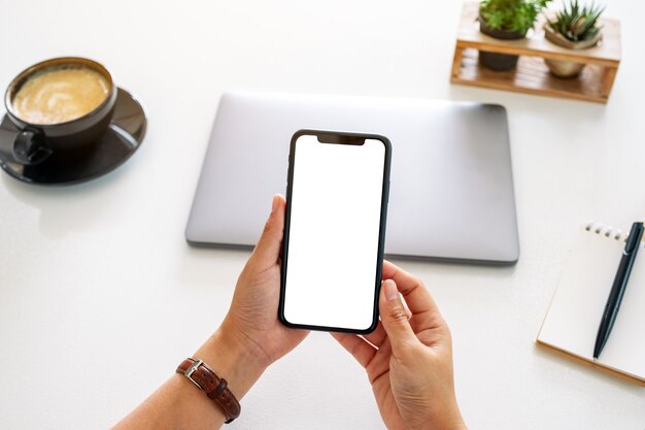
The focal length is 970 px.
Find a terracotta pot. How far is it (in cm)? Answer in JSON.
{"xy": [569, 44], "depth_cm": 99.5}
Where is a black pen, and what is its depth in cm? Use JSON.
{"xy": [618, 287], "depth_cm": 84.5}
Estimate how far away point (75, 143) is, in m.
0.956
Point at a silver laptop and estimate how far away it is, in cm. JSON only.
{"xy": [423, 170], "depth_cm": 93.7}
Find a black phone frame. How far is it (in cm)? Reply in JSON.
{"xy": [381, 226], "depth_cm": 79.1}
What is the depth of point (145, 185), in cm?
97.2
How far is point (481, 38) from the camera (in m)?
1.013
